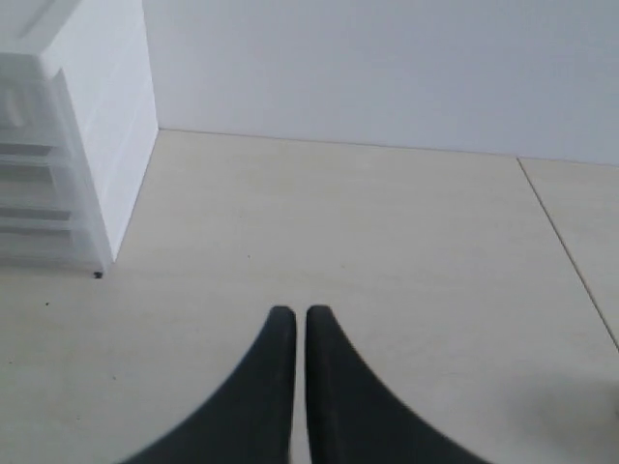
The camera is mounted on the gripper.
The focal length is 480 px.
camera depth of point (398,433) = 0.07 meters
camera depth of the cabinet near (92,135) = 0.40 meters
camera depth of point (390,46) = 0.57 meters
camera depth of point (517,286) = 0.52 meters
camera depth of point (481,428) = 0.41 meters
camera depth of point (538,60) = 0.58 meters
